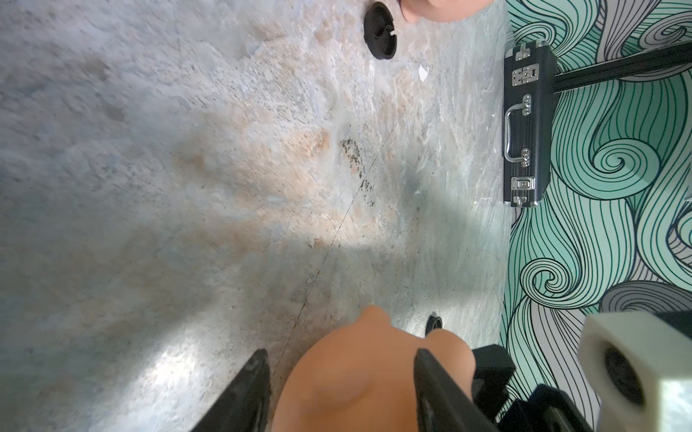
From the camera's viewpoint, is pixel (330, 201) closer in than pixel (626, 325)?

no

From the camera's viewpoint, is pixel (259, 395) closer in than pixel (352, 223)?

yes

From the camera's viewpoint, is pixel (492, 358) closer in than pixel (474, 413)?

no

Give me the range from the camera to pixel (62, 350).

approx. 8.3 cm

